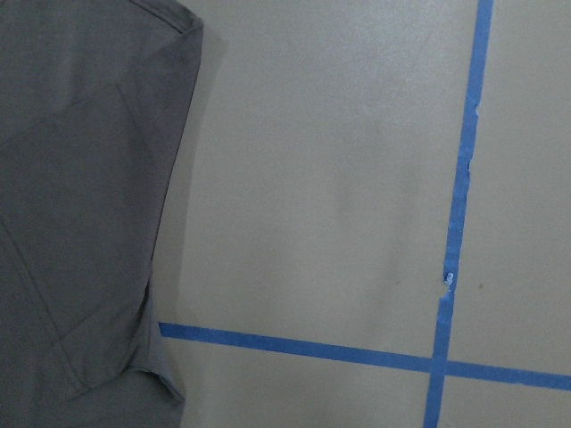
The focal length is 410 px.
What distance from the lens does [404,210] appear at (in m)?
0.277

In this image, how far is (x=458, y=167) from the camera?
27.5 centimetres

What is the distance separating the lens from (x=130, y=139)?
0.281 metres

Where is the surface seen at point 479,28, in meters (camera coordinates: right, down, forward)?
(0.129, -0.124, 0.276)

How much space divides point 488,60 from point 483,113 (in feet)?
0.119

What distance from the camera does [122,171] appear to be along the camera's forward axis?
0.280 meters

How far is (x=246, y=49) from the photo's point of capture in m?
0.282

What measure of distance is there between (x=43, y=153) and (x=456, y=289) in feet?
0.964

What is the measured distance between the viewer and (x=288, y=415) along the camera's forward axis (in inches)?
10.92

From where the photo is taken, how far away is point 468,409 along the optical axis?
0.895 ft

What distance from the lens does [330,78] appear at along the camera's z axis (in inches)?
11.02

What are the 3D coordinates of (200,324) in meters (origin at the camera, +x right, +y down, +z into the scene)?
(-0.059, 0.076, 0.280)

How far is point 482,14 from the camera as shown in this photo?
0.907 feet

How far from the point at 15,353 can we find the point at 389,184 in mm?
278

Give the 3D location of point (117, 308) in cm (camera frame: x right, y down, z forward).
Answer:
(-11.4, 6.5, 27.7)

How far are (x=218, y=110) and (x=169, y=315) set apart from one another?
14.4 cm

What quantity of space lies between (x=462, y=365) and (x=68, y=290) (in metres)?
0.269

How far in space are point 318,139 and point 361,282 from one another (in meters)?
0.101
